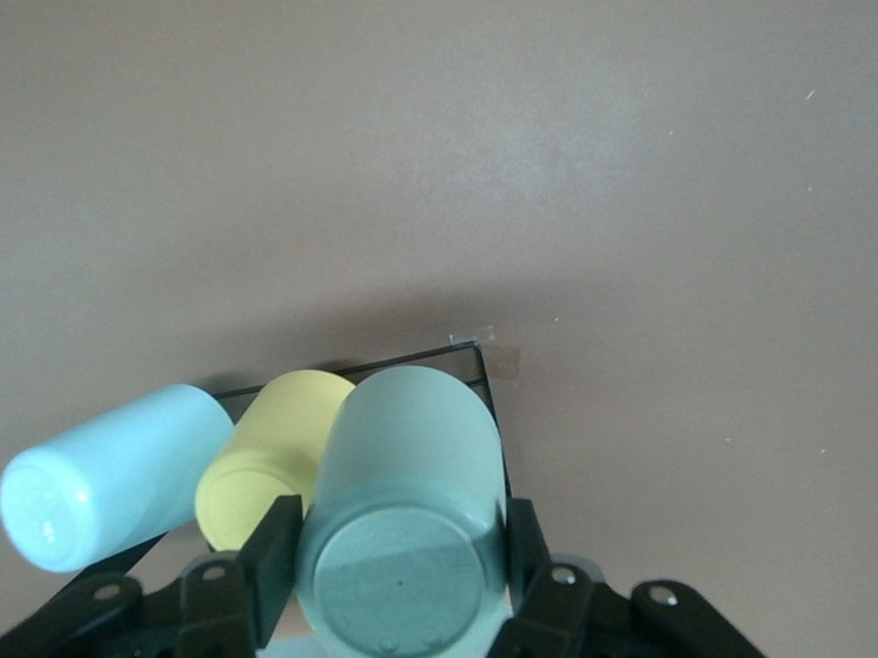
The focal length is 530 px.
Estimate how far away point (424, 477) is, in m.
0.137
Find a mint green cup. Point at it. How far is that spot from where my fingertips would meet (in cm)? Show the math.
Where the fingertips would meet: pixel (407, 524), depth ≈ 16.4 cm
Mint green cup: pixel (405, 494), depth ≈ 13.3 cm
Ahead = object depth - fingertip depth = 13.3 - 16.4 = -3.1 cm
Right of the fingertips ≈ 0.1 cm
Down from the fingertips ≈ -1.9 cm
Distance = √(ahead² + right² + down²) = √((-3.1)² + 0.1² + (-1.9)²) = 3.6 cm
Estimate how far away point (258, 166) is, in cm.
34.5
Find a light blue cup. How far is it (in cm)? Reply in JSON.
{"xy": [117, 480], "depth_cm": 22.7}
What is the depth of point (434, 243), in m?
0.351
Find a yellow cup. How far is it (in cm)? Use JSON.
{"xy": [268, 459], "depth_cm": 20.3}
